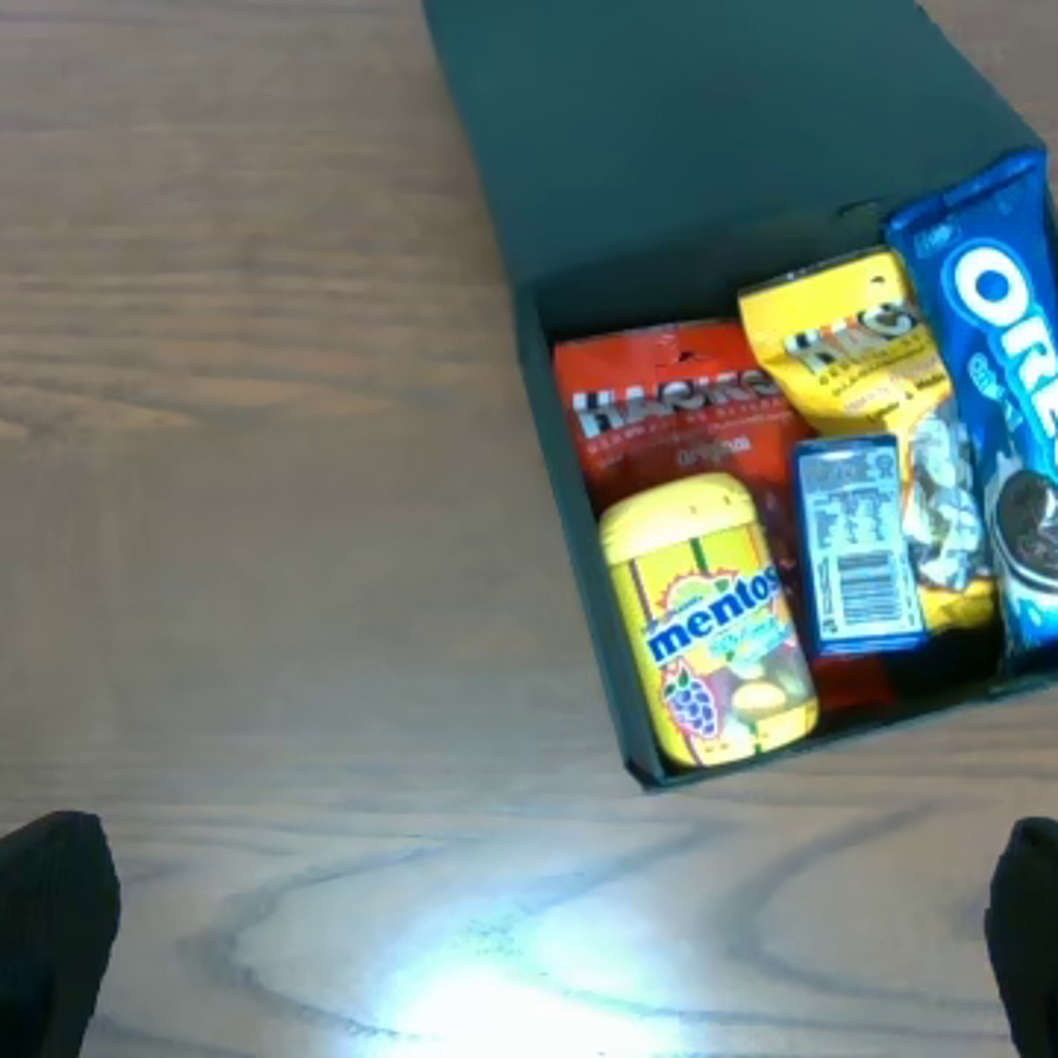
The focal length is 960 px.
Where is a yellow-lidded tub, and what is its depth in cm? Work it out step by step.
Position in the image: (724, 674)
Opposite edges: (667, 487), (748, 757)
Size in pixels = sqrt((748 - 667)^2 + (757 - 487)^2) = 282 px
Real size: about 9.1 cm
Distance = focal length * real size / size in pixels = 960 * 9.1 / 282 = 31.0 cm
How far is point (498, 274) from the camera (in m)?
0.418
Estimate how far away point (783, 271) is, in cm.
37.5
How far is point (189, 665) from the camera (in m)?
0.392
